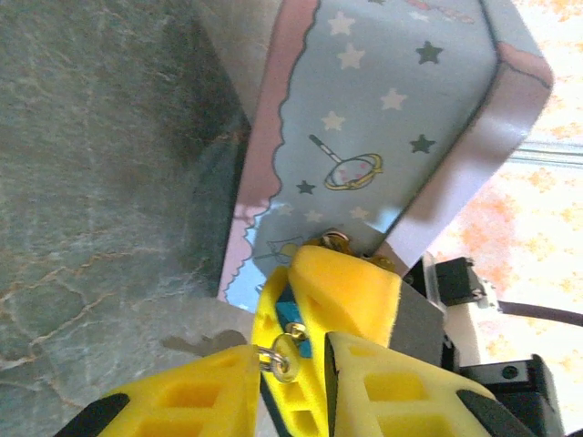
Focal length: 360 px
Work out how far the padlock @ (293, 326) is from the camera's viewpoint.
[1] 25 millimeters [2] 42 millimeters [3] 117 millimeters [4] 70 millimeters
[3]
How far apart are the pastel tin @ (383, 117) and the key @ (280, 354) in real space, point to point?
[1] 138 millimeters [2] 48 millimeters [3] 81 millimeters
[3]
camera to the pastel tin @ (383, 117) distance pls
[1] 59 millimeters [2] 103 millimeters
[2]
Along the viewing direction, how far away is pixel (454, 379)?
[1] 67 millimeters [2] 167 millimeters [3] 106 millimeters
[1]
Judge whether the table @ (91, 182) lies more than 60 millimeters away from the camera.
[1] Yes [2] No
[1]
